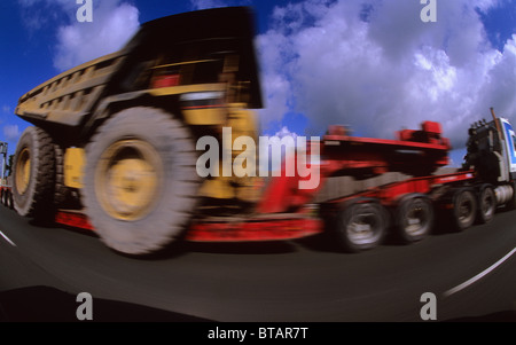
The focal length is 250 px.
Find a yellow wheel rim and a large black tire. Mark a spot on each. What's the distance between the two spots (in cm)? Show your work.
Yellow wheel rim: pixel (129, 179), depth ≈ 469.3 cm
Large black tire: pixel (140, 180), depth ≈ 465.2 cm
Offset in the image plane ≈ 23.8 cm
Depth offset = 469.3 − 465.2 = 4.1 cm
Total distance = √(offset in the image plane² + depth offset²) = √(23.8² + 4.1²) = 24.2 cm
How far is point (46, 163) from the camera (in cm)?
527.1
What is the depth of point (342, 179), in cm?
690.5
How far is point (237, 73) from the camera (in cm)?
496.0
